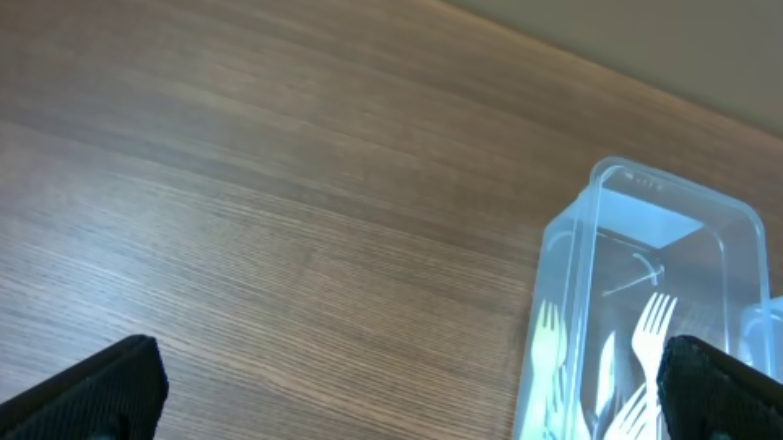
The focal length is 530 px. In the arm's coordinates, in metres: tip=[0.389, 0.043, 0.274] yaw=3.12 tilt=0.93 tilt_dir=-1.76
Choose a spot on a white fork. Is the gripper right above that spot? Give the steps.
White fork: at (652, 327)
Going straight down, the gripper lands at: (320, 411)
Offset right in the image ≈ 0.259 m
Offset up in the image ≈ 0.065 m
Image right, in the arm's axes = (cos(yaw), sin(yaw)) = (cos(3.12), sin(3.12)) = (-1.000, 0.022)
Image up, in the arm's axes = (-sin(yaw), cos(yaw)) = (-0.022, -1.000)
Move = offset right * image right + offset up * image up = 0.259 * (-1.000, 0.022) + 0.065 * (-0.022, -1.000) = (-0.260, -0.059) m
Goal = tip + move = (0.389, 0.043) + (-0.260, -0.059) = (0.129, -0.016) m
Length of the move = sqrt((-0.260)^2 + (-0.059)^2) = 0.267 m
Lined up (within 0.02 m)? 0.267 >= 0.02, so no
